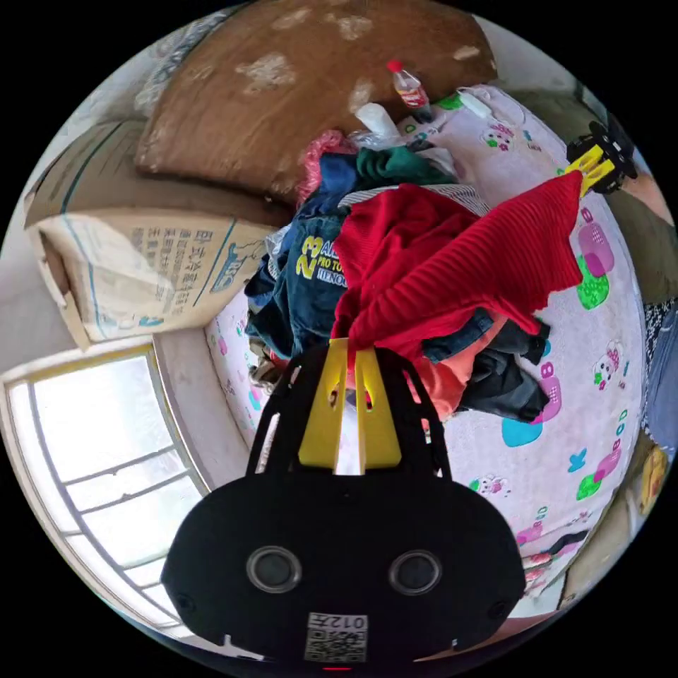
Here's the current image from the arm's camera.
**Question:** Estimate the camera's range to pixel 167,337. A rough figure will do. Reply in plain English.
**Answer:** The depth of pixel 167,337 is 126 centimetres.

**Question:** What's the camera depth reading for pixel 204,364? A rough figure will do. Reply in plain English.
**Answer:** Along the camera's viewing axis, pixel 204,364 is 147 centimetres out.

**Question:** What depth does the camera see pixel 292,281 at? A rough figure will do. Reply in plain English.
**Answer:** The distance from the camera to pixel 292,281 is 44 centimetres.

